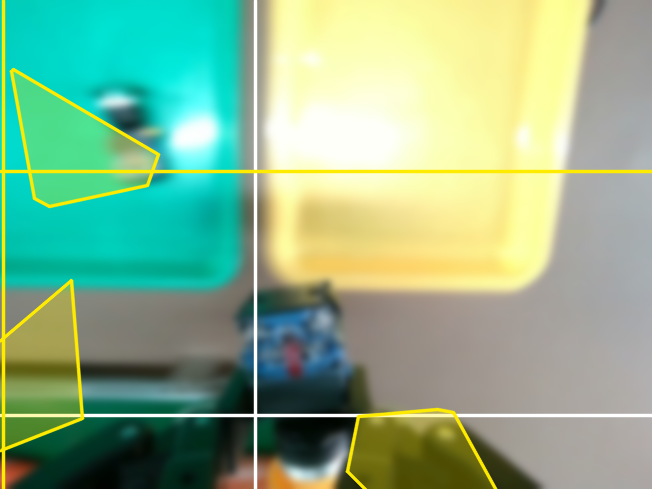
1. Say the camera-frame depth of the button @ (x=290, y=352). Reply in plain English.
From the lens, the button @ (x=290, y=352) is about 13.8 centimeters away.
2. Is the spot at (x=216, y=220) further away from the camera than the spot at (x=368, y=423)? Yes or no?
yes
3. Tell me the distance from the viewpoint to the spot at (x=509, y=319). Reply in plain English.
The depth of the spot at (x=509, y=319) is 41.6 centimeters.
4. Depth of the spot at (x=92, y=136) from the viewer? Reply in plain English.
The spot at (x=92, y=136) is at a depth of 33.8 centimeters.
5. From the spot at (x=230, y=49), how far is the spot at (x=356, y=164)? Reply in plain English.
The spot at (x=230, y=49) and the spot at (x=356, y=164) sit about 14.6 centimeters from each other.
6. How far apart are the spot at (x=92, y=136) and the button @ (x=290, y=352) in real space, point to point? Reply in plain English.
Straight-line distance, the spot at (x=92, y=136) to the button @ (x=290, y=352): 30.7 centimeters.
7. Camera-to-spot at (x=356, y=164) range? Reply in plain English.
The camera is separated from the spot at (x=356, y=164) by 36.7 centimeters.
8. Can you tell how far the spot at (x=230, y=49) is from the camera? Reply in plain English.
The spot at (x=230, y=49) has a depth from the camera of 32.9 centimeters.
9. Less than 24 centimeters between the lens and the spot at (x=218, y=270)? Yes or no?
no
